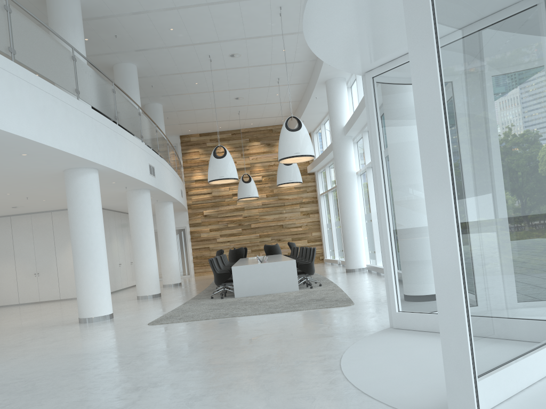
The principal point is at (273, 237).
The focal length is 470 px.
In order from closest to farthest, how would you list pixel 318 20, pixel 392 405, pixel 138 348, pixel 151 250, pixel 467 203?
pixel 467 203, pixel 392 405, pixel 318 20, pixel 138 348, pixel 151 250

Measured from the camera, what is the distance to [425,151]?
109 inches

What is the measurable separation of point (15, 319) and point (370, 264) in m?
9.70

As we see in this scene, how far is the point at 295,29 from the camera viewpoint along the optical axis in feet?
40.6

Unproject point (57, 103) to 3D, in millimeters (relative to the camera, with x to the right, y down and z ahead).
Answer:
(-3595, -2230, 7881)

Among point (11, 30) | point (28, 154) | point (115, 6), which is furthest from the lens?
point (115, 6)

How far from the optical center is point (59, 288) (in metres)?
16.1

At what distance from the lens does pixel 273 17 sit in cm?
1161

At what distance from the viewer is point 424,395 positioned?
3338 mm

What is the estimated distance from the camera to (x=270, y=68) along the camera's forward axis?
1502 centimetres

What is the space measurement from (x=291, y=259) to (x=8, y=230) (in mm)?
10594

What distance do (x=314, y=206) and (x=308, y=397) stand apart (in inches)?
747

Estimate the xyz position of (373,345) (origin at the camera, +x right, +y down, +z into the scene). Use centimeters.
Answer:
(105, 114, 495)

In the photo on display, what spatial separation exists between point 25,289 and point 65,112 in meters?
10.1

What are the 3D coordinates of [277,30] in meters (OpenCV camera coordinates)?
(0.12, -5.41, 12.33)

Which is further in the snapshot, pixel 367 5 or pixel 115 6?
pixel 115 6

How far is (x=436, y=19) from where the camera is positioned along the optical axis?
2.68 metres

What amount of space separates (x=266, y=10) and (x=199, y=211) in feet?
40.3

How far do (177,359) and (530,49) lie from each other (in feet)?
14.6

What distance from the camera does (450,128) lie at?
266cm

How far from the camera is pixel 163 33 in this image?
38.8 feet

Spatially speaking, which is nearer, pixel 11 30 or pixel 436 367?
pixel 436 367

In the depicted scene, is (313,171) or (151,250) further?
(313,171)
